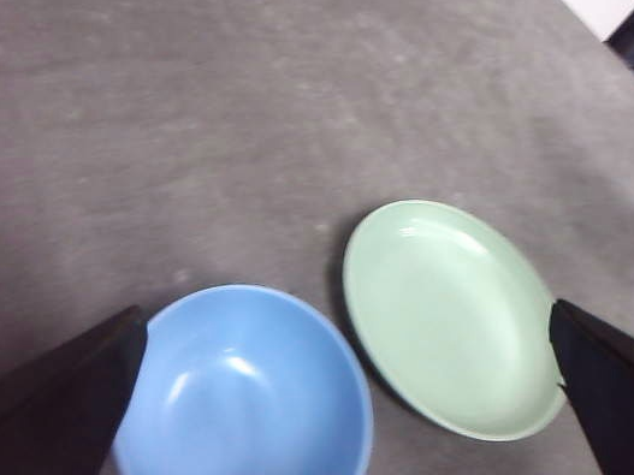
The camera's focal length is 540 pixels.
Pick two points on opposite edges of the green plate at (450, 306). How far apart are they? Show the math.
Real size: about 19.9 cm
Opposite edges: (381, 208), (532, 433)
Apparent size = sqrt((532 - 381)^2 + (433 - 208)^2) = 271 px
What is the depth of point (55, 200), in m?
0.364
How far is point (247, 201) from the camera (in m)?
0.432
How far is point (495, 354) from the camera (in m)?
0.441
